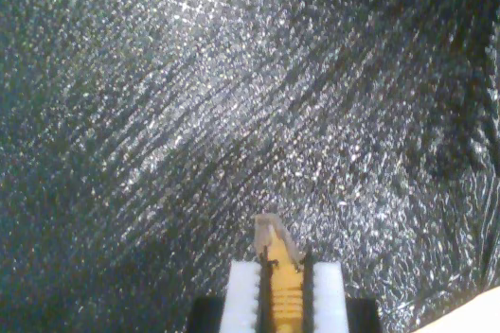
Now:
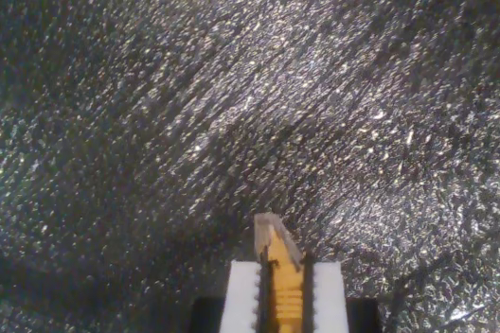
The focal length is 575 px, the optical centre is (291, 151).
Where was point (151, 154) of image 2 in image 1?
[86, 187]
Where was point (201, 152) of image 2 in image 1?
[133, 186]
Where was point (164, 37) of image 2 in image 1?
[102, 83]
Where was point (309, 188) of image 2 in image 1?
[229, 218]
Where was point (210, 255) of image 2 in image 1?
[139, 278]
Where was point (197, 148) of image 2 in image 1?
[130, 181]
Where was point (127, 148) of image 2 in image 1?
[65, 182]
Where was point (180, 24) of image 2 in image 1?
[117, 71]
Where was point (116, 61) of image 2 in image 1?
[57, 103]
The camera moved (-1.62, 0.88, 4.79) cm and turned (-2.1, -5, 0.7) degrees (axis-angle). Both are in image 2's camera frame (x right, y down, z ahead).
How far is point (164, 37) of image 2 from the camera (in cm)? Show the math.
In image 1: (102, 83)
Lens distortion: small
With the camera's turn undone = (102, 83) rotated by (2.1, 5, -0.7) degrees = (154, 65)
Disparity in y = 65 - 37 = 28 px
Pixels from centre = 65 - 151 = -86 px
Depth = (focal length · move down - pixels from centre · move ahead) / disparity = (575 · 0.88 - (-86) · 4.79) / 28 = (506 - (-411.94)) / 28 = 917.94 / 28 = 32.8 cm
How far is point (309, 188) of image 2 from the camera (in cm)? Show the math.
In image 1: (229, 218)
Lens distortion: small
With the camera's turn undone = (229, 218) rotated by (2.1, 5, -0.7) degrees = (280, 197)
Disparity in x = 280 - 309 = -29 px
Pixels from centre = 280 - 291 = -11 px
Depth = (focal length · move right - pixels from centre · move ahead) / disparity = (575 · (-1.62) - (-11) · 4.79) / (-29) = (-931.5 - (-52.69)) / (-29) = -878.81 / (-29) = 30.3 cm
